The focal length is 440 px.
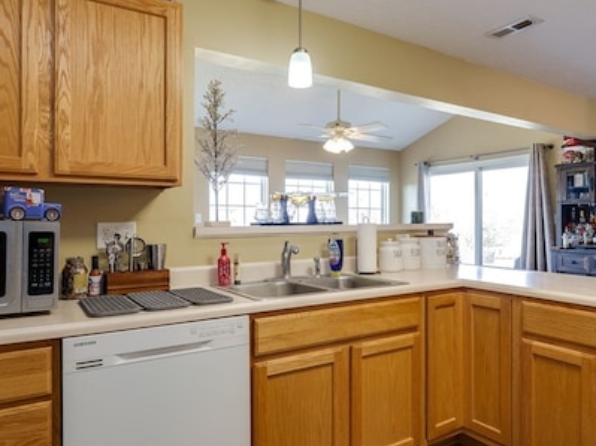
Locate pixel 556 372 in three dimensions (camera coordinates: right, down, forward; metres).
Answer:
(1.10, 0.63, 1.92)

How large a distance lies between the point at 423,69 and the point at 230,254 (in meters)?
1.92

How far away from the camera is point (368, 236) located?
104 inches

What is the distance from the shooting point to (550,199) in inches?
216

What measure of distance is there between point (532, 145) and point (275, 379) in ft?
17.3

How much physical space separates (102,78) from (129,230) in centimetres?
67

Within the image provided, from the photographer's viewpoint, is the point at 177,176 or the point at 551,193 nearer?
the point at 177,176

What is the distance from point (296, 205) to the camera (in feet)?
8.90

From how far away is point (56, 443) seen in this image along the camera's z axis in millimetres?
1314

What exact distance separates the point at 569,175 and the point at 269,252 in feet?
13.3

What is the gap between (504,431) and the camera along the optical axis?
83.9 inches

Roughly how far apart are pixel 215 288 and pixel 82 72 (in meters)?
1.09

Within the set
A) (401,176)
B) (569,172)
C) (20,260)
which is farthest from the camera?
(401,176)

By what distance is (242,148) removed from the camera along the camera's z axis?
6493 mm

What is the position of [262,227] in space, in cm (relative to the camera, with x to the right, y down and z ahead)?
(-20, 2, 241)

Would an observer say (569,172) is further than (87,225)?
Yes

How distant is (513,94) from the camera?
12.2 ft

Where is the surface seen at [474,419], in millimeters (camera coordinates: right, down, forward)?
(889, 997, 2275)

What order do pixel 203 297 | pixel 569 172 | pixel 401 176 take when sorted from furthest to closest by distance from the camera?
pixel 401 176 > pixel 569 172 > pixel 203 297

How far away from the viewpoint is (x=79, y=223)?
6.09 feet

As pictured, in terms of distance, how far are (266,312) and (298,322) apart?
149 mm

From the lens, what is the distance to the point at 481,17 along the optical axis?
2.58 metres

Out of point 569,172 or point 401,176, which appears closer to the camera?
point 569,172
